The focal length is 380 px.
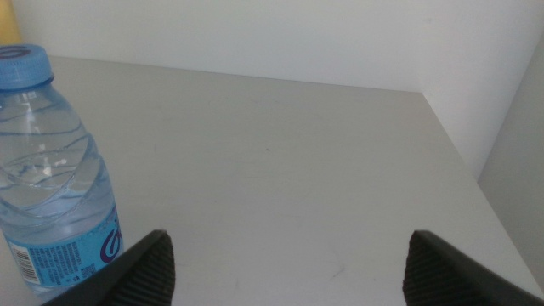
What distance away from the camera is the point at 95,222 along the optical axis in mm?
228

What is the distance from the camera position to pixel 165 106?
51.4cm

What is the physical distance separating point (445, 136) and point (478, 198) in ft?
0.443

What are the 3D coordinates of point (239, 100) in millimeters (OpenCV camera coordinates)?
(-39, -78, 549)

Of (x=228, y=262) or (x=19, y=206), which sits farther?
(x=228, y=262)

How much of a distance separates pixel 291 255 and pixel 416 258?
203mm

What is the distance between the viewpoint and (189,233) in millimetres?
317

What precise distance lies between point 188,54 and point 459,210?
0.443 m

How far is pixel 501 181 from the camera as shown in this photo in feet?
2.075

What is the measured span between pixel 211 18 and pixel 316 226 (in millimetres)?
380

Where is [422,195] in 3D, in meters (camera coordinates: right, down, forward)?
(0.158, 0.041, 0.390)

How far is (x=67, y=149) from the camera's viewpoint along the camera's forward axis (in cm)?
20.1

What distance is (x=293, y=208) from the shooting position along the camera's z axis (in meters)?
0.355

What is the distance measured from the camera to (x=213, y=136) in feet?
1.500

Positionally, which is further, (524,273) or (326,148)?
(326,148)

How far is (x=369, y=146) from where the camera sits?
0.468m

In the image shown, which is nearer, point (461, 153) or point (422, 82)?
point (422, 82)
